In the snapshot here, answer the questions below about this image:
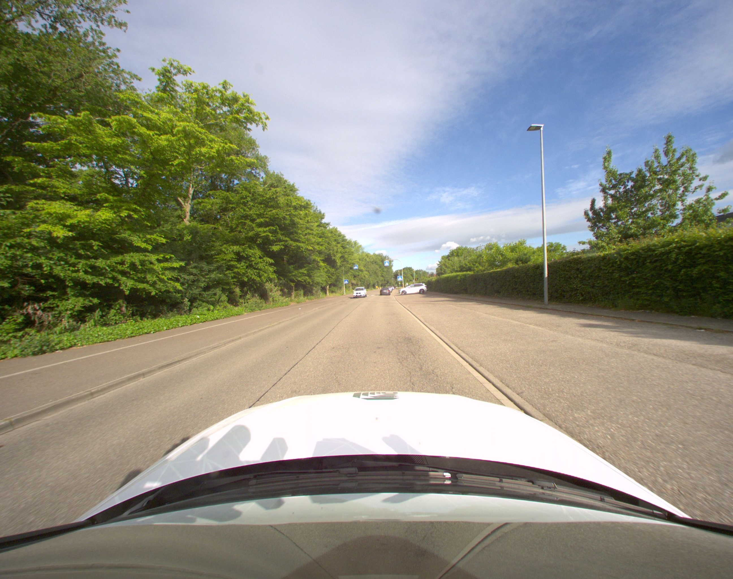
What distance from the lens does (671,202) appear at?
10784mm

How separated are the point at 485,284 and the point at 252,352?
2052cm

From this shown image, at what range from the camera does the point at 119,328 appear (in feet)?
31.3

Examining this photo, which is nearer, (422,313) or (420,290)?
(422,313)

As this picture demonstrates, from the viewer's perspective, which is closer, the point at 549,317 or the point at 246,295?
the point at 549,317

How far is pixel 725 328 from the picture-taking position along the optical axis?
572 centimetres

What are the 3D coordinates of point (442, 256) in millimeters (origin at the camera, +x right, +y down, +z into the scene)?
(17842, -7797, 69213)

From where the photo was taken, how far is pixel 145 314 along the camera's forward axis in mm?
14716

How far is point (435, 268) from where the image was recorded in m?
55.9

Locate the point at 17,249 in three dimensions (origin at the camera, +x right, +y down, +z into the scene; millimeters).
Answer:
(-9715, -1039, 7519)

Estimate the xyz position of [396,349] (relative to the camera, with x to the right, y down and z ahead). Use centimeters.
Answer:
(59, 143, 646)

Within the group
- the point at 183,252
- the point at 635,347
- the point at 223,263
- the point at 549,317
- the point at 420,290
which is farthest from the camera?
the point at 420,290

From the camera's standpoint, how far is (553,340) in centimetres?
619

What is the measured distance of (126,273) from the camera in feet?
34.6

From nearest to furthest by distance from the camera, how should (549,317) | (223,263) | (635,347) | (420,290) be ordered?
(635,347), (549,317), (223,263), (420,290)

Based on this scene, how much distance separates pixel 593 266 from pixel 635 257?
5.37ft

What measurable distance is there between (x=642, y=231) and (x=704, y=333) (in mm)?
8008

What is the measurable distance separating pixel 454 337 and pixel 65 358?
9.60 meters

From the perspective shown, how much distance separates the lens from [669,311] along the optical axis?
27.0 feet

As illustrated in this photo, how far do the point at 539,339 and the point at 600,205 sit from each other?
11.1m

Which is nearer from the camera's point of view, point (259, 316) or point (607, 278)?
point (607, 278)

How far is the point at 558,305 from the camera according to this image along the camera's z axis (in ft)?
38.5

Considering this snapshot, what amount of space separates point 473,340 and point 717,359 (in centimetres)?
386
